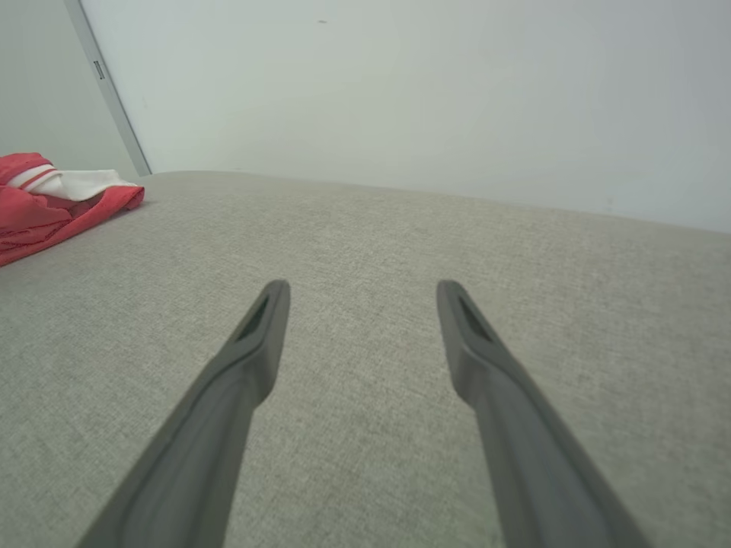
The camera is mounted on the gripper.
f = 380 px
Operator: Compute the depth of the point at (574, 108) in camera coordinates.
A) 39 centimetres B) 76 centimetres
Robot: A
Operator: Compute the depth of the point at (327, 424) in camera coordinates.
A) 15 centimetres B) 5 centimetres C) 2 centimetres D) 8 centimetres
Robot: A
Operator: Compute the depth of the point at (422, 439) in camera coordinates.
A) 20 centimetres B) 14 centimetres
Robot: B
